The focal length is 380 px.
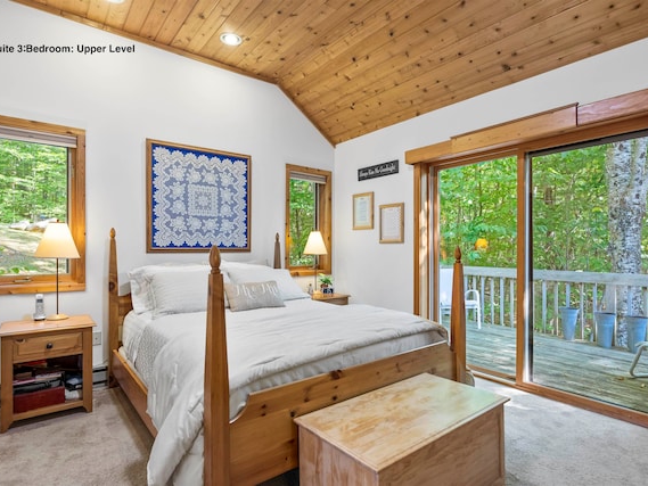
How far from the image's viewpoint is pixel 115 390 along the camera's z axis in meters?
3.03

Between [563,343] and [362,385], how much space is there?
2009 mm

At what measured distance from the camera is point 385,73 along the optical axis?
3.45m

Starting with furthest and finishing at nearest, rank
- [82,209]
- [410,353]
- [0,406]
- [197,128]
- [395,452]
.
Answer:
[197,128] → [82,209] → [0,406] → [410,353] → [395,452]

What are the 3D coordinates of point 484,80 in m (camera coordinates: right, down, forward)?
(1.31, -1.33, 3.08)

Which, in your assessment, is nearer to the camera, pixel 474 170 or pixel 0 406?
pixel 0 406

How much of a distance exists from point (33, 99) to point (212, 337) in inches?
108

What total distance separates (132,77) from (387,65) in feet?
7.32

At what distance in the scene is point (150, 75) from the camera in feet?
11.2

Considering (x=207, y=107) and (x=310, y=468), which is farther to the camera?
(x=207, y=107)

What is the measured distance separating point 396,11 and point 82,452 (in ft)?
11.5

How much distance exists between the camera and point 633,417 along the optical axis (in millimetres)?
2485

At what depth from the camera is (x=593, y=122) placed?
8.37 feet

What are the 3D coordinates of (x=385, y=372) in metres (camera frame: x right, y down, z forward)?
(0.32, 0.68, 1.99)

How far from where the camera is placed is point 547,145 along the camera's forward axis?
2.90 meters

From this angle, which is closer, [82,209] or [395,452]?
[395,452]

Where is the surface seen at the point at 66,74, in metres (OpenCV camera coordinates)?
(-2.03, -1.33, 3.03)

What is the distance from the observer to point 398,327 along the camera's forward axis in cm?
221

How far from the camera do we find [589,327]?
2848 mm

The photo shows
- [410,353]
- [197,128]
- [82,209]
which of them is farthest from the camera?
[197,128]

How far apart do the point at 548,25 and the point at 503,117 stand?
2.31ft

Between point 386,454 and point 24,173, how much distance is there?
10.7 ft

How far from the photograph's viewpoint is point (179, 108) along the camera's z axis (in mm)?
3565
